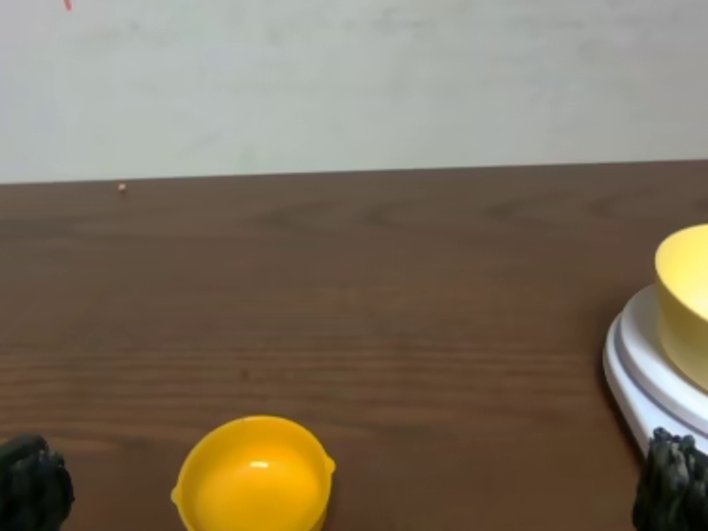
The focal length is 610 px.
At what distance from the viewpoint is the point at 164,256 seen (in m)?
0.47

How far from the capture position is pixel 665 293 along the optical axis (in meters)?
0.28

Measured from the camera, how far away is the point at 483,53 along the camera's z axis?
55.6cm

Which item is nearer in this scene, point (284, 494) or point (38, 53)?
point (284, 494)

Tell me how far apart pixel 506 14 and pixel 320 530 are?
1.509 ft

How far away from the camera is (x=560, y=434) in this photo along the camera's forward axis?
319 mm

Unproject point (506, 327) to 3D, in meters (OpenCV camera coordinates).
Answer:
(0.098, 0.040, 0.394)

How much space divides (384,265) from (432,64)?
215 mm

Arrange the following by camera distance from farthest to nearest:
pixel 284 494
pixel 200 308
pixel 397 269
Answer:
pixel 397 269 → pixel 200 308 → pixel 284 494

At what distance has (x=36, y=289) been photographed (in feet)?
1.43

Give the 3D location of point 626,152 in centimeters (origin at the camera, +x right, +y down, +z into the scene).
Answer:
(27.7, -11.5, 61.6)

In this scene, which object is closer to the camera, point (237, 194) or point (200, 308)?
point (200, 308)

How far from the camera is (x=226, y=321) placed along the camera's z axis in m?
0.40

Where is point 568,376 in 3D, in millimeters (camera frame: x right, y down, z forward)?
(125, 65, 356)

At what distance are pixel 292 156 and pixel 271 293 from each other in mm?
208

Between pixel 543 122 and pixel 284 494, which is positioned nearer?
pixel 284 494

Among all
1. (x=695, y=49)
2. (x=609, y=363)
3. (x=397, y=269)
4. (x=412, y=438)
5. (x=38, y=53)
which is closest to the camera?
(x=412, y=438)

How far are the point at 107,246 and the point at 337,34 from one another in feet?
0.88

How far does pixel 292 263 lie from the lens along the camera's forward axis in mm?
463

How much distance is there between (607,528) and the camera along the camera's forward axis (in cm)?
27.2

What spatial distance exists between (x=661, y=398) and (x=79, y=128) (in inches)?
20.66

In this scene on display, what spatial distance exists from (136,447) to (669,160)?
574mm

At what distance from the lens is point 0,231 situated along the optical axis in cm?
51.1
